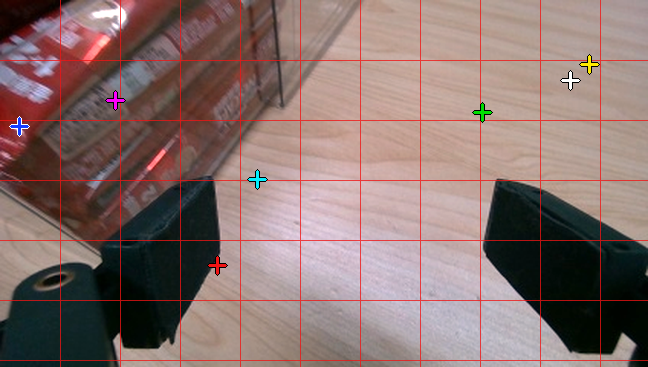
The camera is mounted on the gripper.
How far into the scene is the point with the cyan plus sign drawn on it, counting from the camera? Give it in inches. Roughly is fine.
The camera depth at the point with the cyan plus sign drawn on it is 7 inches.
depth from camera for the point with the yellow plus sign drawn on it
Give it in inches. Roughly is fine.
Seen from the camera, the point with the yellow plus sign drawn on it lies at a depth of 10 inches.
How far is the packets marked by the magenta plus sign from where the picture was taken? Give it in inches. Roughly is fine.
The depth of the packets marked by the magenta plus sign is 4 inches.
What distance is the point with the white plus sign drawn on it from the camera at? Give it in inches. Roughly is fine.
Looking through the camera, the point with the white plus sign drawn on it is about 9 inches away.
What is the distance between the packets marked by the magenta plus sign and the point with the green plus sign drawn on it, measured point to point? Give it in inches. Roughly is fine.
The distance separating the packets marked by the magenta plus sign and the point with the green plus sign drawn on it is roughly 8 inches.
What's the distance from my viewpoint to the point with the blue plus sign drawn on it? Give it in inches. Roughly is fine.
The range from the camera to the point with the blue plus sign drawn on it is 3 inches.
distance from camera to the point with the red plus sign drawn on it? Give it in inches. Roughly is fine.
The depth of the point with the red plus sign drawn on it is 6 inches.
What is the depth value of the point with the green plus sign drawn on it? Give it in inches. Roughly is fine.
The range from the camera to the point with the green plus sign drawn on it is 8 inches.
